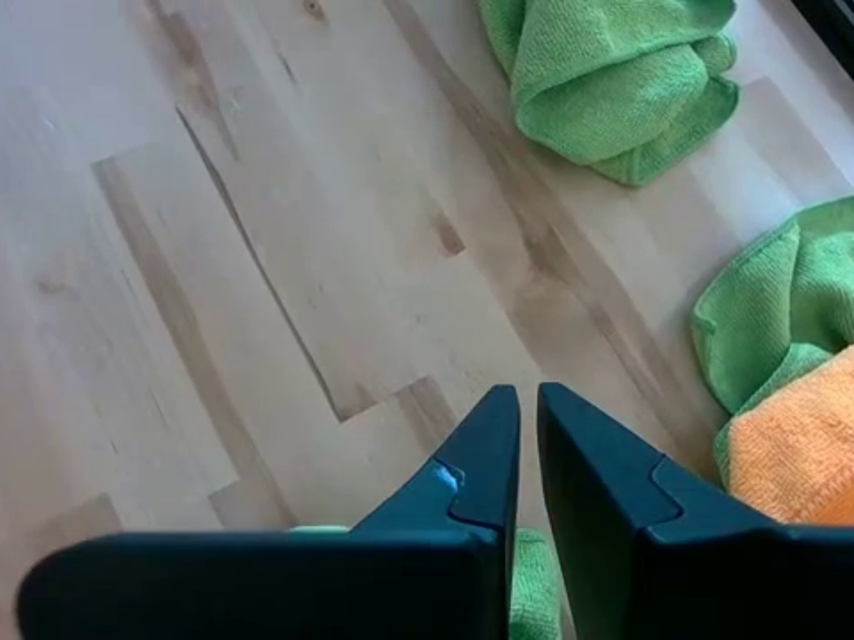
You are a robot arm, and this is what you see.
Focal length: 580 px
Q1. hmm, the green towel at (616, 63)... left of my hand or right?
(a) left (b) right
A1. (b) right

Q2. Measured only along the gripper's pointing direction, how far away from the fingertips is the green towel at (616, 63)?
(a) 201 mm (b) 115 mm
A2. (a) 201 mm

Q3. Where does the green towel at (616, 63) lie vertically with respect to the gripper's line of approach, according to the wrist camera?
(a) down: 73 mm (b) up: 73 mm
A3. (b) up: 73 mm

